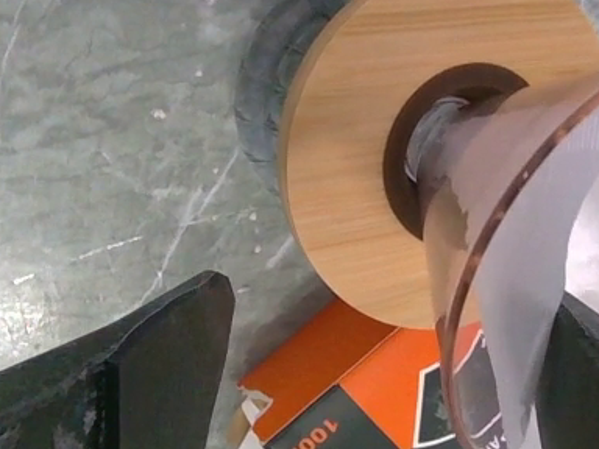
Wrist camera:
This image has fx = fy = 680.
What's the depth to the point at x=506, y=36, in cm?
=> Approximately 19.9 centimetres
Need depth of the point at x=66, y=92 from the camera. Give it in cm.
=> Approximately 27.1 centimetres
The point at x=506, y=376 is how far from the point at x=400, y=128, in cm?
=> Approximately 9.3 centimetres
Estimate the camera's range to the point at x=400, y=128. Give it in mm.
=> Approximately 199 millimetres
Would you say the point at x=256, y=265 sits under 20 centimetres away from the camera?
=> No
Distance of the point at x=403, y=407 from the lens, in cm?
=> Approximately 29.9 centimetres
